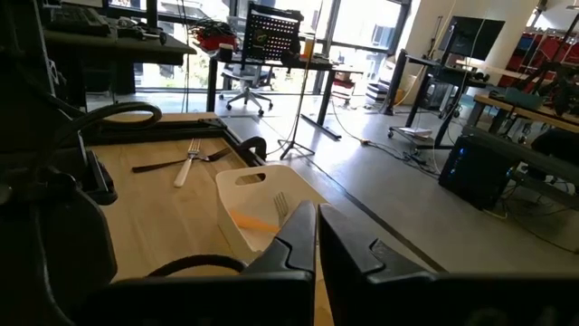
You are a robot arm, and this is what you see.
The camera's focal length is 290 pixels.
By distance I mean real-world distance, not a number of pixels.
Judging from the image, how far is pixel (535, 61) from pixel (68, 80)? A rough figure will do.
507cm.
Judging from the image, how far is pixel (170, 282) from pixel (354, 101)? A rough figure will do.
511cm.
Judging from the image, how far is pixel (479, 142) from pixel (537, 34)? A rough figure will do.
261cm.
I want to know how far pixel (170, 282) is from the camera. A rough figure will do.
3cm.
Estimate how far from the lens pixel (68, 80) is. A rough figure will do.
89cm.
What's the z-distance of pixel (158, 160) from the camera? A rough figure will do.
61cm.
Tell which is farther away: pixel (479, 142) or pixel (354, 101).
Pixel (354, 101).
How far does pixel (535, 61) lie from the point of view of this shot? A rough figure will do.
390cm.
